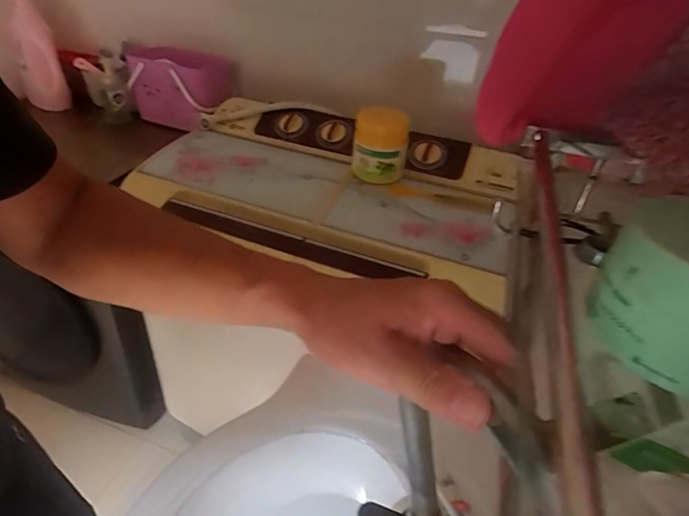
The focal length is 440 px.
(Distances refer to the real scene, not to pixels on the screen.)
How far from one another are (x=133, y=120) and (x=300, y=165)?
1.966 ft

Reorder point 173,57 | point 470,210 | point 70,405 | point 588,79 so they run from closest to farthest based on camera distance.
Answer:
1. point 588,79
2. point 470,210
3. point 173,57
4. point 70,405

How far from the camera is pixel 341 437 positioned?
0.615 metres

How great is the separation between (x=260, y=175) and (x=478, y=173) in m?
0.495

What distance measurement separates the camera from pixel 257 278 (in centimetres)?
27.6

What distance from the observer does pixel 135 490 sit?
4.200ft

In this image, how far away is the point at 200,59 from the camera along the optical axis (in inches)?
44.52

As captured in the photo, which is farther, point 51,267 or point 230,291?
point 51,267

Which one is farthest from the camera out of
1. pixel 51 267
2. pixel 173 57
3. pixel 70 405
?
pixel 70 405

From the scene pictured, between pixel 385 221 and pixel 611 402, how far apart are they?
661mm

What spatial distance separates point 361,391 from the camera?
64.0 cm

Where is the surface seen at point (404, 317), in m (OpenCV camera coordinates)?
(0.031, 0.031, 0.233)

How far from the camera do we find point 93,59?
4.192 ft

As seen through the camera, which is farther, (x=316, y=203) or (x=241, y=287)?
(x=316, y=203)

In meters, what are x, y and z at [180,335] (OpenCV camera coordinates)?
(-0.406, 0.192, 1.074)

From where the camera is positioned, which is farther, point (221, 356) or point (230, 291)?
point (221, 356)

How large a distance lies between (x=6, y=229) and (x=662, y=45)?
0.582 meters

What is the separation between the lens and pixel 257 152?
3.394 feet

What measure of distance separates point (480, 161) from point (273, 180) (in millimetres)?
486

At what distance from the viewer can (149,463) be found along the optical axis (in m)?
1.330

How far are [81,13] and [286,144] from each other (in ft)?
2.670

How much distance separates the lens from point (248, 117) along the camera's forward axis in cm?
110.7

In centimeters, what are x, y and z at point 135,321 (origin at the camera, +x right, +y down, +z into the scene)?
(-53.1, 15.9, 109.9)
